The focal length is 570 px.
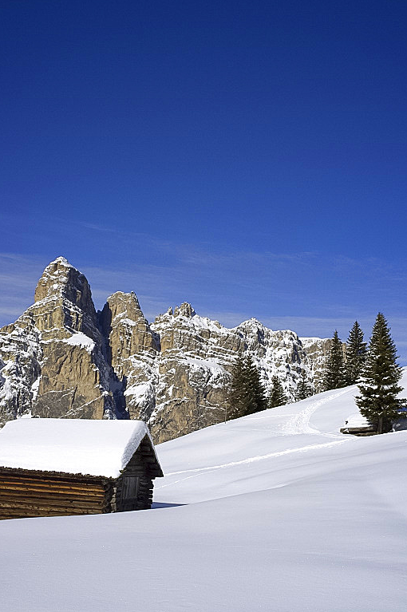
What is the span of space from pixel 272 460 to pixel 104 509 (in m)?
18.7

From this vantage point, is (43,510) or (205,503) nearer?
(205,503)

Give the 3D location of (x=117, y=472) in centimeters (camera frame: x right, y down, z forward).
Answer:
(-323, 627, 2144)

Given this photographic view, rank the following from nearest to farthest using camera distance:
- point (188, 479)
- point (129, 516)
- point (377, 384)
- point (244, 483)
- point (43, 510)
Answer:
point (129, 516)
point (43, 510)
point (244, 483)
point (188, 479)
point (377, 384)

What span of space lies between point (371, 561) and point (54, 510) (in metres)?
16.7

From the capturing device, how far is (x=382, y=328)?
50551 mm

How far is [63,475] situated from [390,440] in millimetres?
18704

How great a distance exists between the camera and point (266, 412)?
210 feet

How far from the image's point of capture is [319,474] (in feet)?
75.0

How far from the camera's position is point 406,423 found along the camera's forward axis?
44.2 m

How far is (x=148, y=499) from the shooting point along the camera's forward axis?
24350 millimetres

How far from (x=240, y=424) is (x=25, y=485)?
38.0m

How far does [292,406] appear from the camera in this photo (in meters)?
64.2

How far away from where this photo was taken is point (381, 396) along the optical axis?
45.5 metres

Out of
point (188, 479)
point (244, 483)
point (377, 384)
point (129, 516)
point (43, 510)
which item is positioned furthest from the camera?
point (377, 384)

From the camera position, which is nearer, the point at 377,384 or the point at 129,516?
the point at 129,516

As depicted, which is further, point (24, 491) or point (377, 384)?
point (377, 384)

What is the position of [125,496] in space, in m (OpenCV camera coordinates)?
(-3.13, 7.66, 22.94)

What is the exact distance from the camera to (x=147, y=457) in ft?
80.9

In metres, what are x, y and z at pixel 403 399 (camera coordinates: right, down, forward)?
(16.67, 7.78, 47.63)

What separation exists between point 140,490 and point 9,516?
17.5 ft

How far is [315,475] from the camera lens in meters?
22.2

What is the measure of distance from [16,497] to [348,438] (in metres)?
27.0
